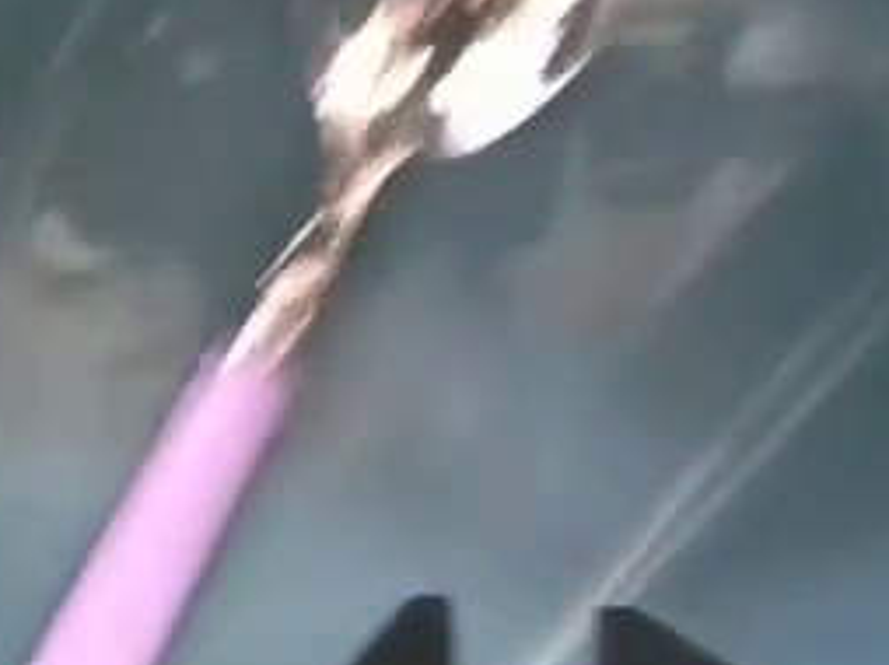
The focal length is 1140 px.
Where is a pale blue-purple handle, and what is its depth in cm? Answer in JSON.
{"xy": [117, 624], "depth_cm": 18.0}
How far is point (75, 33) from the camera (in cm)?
14.0
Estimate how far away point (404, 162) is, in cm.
15.2
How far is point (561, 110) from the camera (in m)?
0.150
